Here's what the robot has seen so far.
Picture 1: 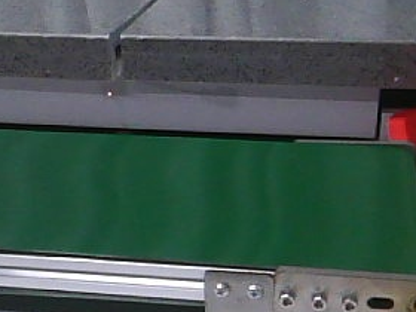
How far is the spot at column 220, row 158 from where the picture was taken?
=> That's 17.8 inches.
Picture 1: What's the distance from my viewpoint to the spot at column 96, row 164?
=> Roughly 17.6 inches.
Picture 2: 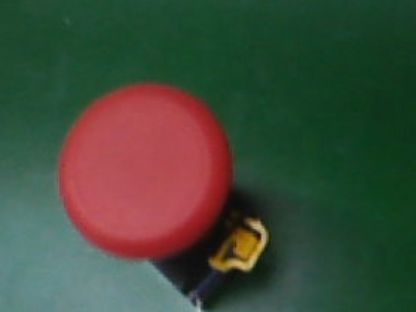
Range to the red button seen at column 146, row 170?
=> Roughly 6.2 inches.
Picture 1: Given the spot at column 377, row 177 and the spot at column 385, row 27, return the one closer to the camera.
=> The spot at column 377, row 177 is closer to the camera.
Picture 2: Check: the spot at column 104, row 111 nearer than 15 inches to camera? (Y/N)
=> Y
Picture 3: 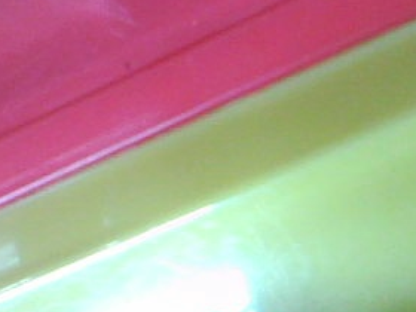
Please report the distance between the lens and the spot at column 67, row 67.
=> I'd say 7.3 inches.
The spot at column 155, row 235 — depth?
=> Estimated at 7.0 inches.
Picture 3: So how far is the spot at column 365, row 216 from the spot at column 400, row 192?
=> About 0.4 inches, straight-line.
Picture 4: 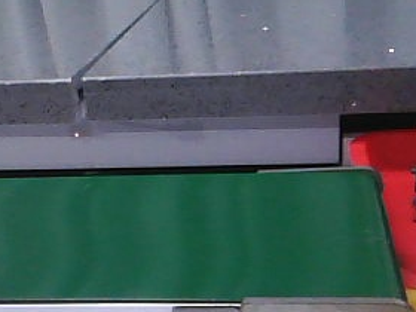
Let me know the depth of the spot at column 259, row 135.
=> Looks like 25.2 inches.
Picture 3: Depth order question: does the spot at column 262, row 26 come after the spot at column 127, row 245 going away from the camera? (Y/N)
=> N
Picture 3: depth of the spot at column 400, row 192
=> About 6.7 inches from the camera.
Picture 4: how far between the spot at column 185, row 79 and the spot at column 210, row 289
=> The distance is about 11.5 inches.
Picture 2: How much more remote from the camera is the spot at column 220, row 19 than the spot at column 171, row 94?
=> Estimated 3.3 inches.
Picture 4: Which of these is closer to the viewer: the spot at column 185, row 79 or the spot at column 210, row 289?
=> Going with the spot at column 210, row 289.
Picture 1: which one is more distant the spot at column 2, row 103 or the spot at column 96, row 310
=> Probably the spot at column 2, row 103.
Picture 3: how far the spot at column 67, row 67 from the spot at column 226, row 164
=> About 2.0 inches, straight-line.
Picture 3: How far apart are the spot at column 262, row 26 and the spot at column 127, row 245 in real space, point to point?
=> They're about 2.5 inches apart.
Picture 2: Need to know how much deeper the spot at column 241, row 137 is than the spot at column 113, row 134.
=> 2.9 inches behind.
